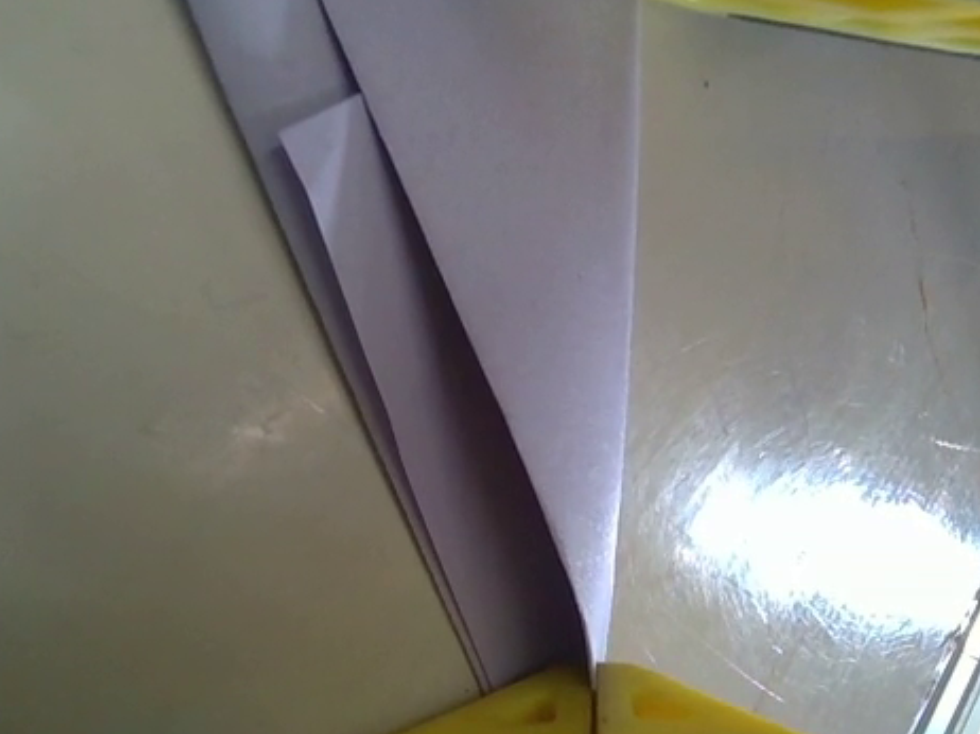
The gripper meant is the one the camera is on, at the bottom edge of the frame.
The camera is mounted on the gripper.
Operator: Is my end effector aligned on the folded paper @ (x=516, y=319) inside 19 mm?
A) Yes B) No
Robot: B)
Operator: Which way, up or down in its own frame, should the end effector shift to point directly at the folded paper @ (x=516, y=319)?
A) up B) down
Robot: A)
